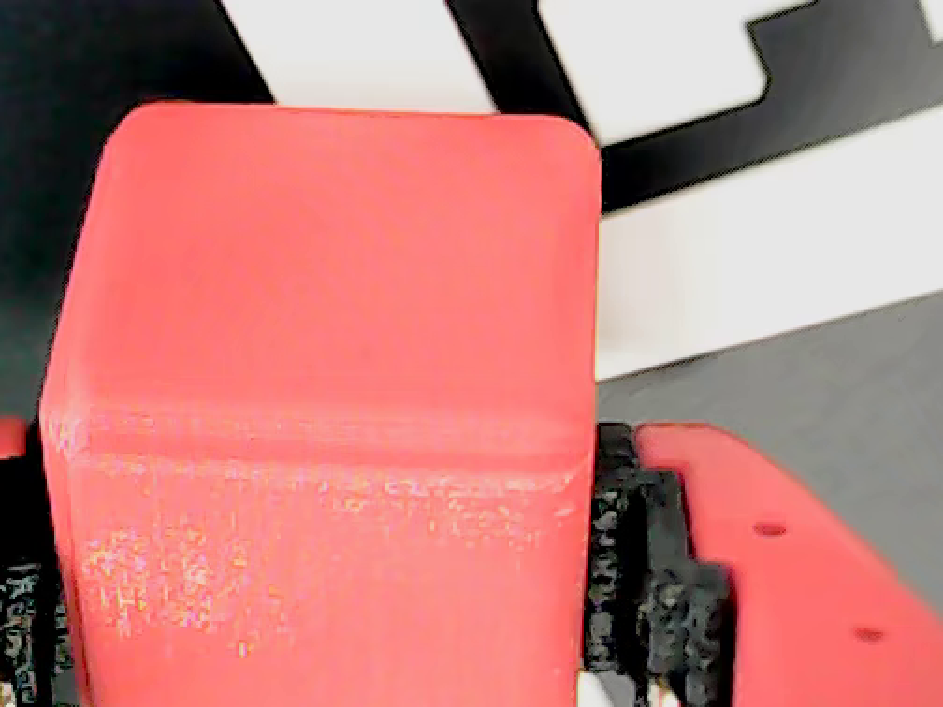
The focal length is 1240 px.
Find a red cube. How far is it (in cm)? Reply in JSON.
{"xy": [317, 406], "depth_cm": 10.8}
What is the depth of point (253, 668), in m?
0.12
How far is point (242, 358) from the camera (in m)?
0.11
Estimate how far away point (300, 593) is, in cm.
11.4
